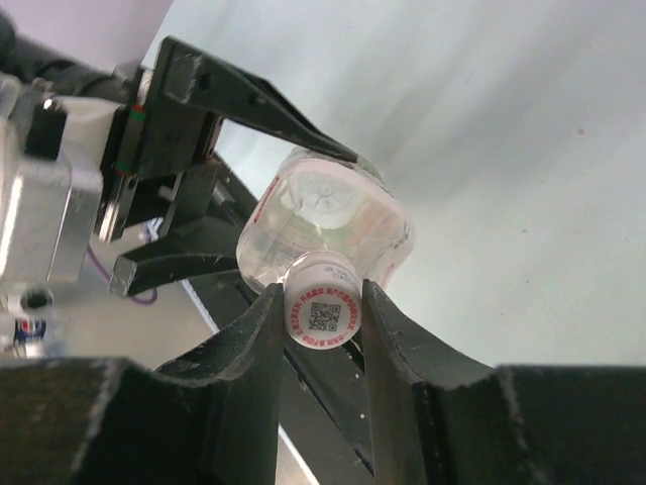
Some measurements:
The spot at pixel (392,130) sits 389 millimeters from the camera.
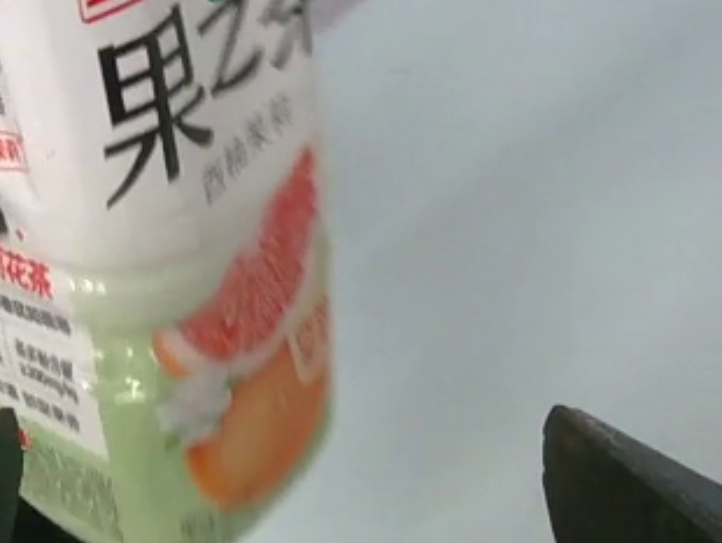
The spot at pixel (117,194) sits 166 millimeters from the camera.
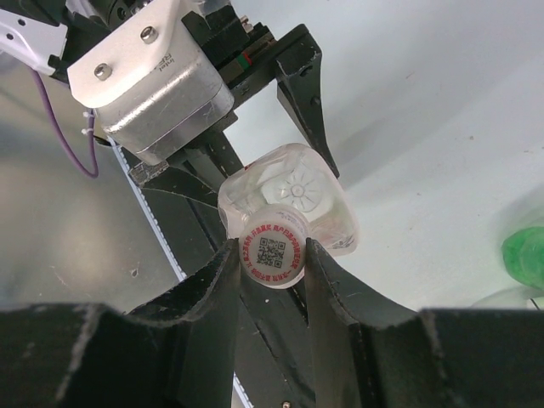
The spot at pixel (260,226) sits 136 millimeters from the camera.
